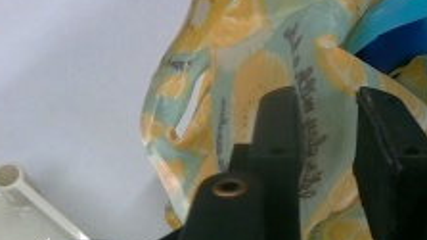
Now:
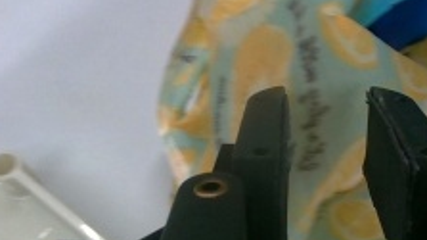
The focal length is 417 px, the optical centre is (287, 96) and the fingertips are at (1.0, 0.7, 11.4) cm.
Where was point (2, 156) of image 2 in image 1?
[5, 167]
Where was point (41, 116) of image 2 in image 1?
[42, 128]
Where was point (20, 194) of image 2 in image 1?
[21, 205]
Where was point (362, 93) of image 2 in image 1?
[352, 113]
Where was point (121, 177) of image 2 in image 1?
[119, 189]
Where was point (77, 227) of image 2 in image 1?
[76, 238]
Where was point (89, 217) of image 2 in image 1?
[87, 229]
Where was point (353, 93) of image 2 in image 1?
[347, 121]
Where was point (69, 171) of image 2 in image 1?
[68, 184]
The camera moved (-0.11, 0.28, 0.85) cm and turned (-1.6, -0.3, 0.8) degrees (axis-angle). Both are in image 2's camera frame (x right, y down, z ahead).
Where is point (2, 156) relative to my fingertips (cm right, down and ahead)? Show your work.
Same point in image 1: (5, 167)
Lens distortion: small
Corrected for the turn = (5, 167) rotated by (1.6, 0.3, -0.8) degrees = (10, 159)
Disparity in x = 10 - 2 = 8 px, too small to triangulate
Depth by eye: about 22.5 cm
Right of the camera = (x - centre x) * depth / focal length = (2 - 287) * 22.5 / 417 = -15.4 cm
Down from the camera = (y - centre y) * depth / focal length = (156 - 96) * 22.5 / 417 = 3.2 cm
From the fingertips = (right, down, depth) - fingertips = (-15.4, 3.2, 22.5) - (1.0, 0.7, 11.4) = (-16.4, 2.5, 11.1) cm
If I closed now, would that point be between the fingertips? no
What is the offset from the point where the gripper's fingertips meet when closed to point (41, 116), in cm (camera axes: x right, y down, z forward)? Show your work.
Same point in image 1: (42, 128)
Lens distortion: small
Corrected for the turn = (42, 128) rotated by (1.6, 0.3, -0.8) degrees = (46, 120)
Disparity in x = 46 - 41 = 5 px, too small to triangulate
Depth by eye: about 27.5 cm
Right of the camera: about -16.4 cm
Down from the camera: about 1.3 cm
From the fingertips = (right, down, depth) - fingertips = (-16.4, 1.3, 27.5) - (1.0, 0.7, 11.4) = (-17.4, 0.6, 16.1) cm
If I closed now, would that point be between the fingertips? no
